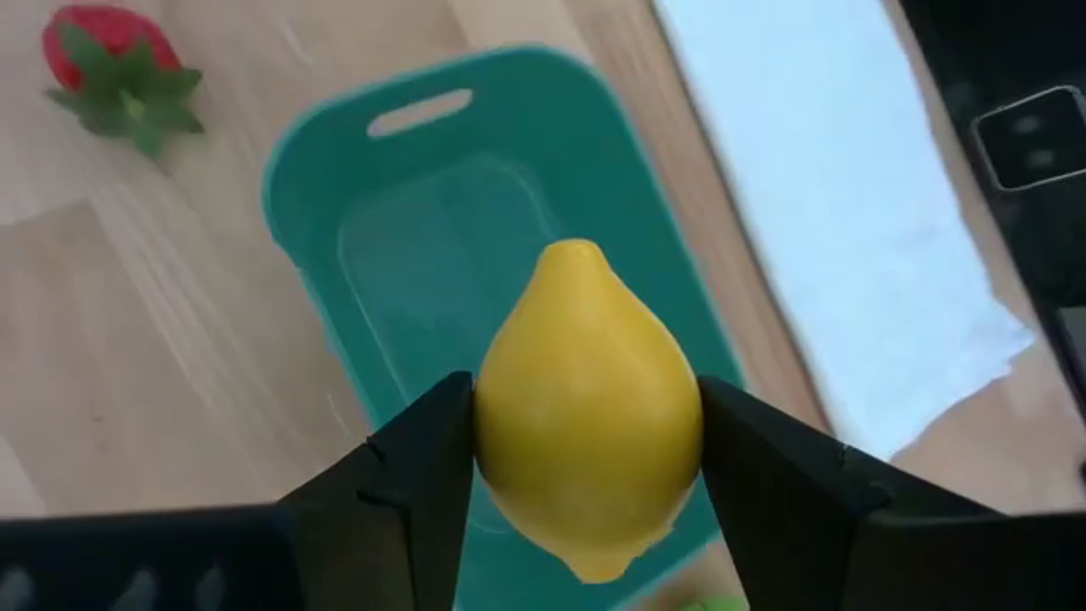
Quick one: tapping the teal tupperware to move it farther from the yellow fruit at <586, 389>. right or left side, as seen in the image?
right
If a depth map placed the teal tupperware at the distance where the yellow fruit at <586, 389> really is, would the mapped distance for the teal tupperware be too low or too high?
too low
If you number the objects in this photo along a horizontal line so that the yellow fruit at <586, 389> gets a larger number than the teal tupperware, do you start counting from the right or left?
left
